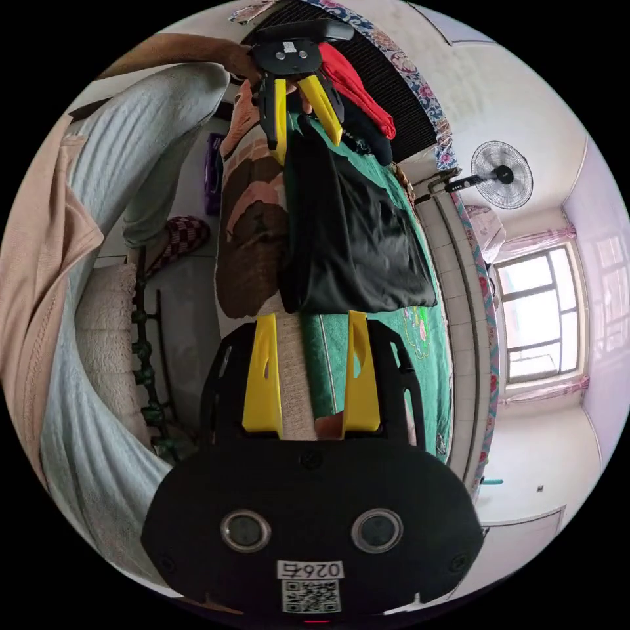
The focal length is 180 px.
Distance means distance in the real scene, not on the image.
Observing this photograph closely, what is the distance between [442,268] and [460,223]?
0.447 metres

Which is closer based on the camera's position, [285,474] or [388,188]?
[285,474]

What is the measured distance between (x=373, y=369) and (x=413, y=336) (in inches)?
17.17

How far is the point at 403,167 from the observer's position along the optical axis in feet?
3.626

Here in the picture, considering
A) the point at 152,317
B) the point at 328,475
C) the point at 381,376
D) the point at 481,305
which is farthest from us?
the point at 481,305

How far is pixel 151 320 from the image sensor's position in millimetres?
418

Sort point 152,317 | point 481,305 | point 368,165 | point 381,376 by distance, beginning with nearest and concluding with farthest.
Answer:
point 381,376 → point 152,317 → point 368,165 → point 481,305

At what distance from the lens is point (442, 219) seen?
128.9cm

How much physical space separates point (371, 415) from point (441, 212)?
1.926m

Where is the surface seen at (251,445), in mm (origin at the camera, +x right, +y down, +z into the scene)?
(-20, 39, 47)

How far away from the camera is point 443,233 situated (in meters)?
1.314

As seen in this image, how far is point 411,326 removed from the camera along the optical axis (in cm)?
45.3

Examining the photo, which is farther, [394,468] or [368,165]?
[368,165]

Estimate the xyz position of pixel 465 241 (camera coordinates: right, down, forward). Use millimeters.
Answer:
(1272, -650, 1180)

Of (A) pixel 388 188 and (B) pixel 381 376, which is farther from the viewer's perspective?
(A) pixel 388 188

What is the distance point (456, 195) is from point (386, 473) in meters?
1.997

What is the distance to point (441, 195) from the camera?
48.27 inches

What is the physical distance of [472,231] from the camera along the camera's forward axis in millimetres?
1112

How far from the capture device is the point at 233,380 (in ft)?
0.242

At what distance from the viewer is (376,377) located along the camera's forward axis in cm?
7.5

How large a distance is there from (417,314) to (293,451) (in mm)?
544

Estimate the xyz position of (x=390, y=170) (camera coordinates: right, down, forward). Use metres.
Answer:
(0.398, -0.787, 0.747)

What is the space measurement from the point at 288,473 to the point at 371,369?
0.054 meters
